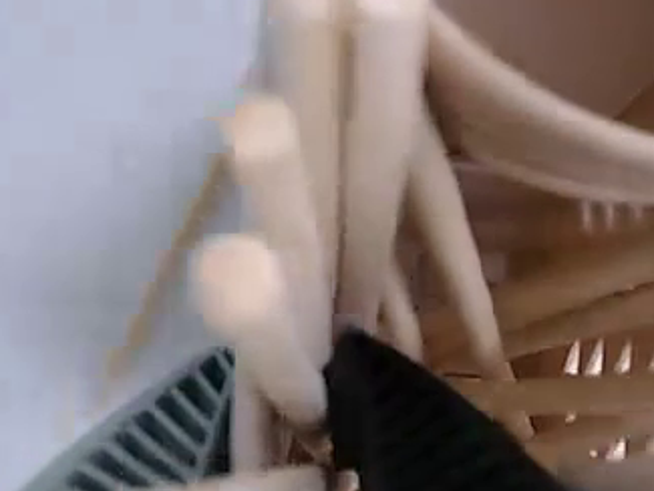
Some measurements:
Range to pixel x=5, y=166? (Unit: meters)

0.241 m

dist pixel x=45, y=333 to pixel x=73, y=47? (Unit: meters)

0.076 m

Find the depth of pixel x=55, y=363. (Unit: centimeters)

24.2 cm

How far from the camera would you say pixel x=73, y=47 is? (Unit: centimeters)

23.7 cm

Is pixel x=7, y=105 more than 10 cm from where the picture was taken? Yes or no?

yes

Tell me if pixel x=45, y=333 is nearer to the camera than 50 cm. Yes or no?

yes

